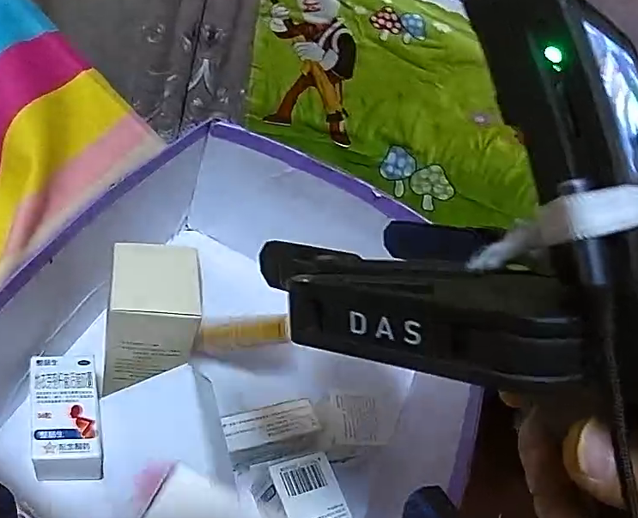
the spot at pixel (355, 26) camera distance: 574 millimeters
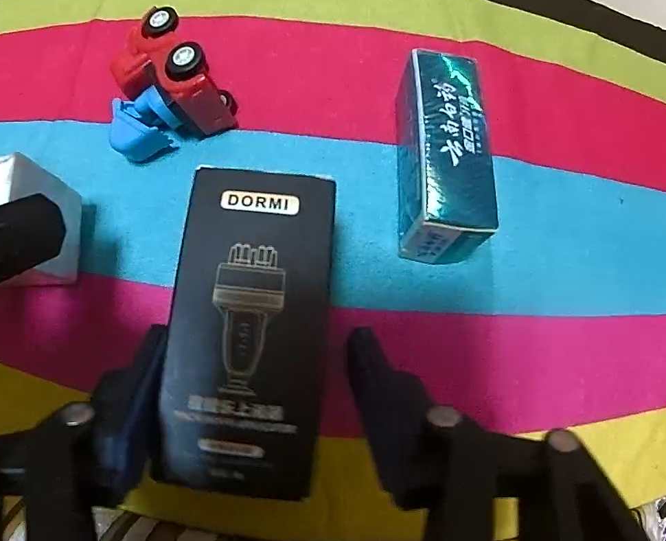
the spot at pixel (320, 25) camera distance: 175 millimeters
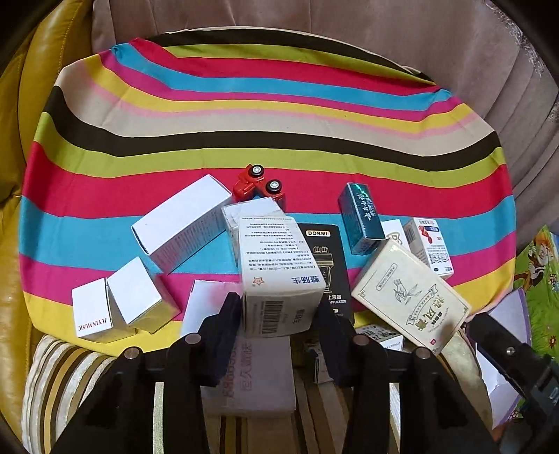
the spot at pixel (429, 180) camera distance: 302 millimeters
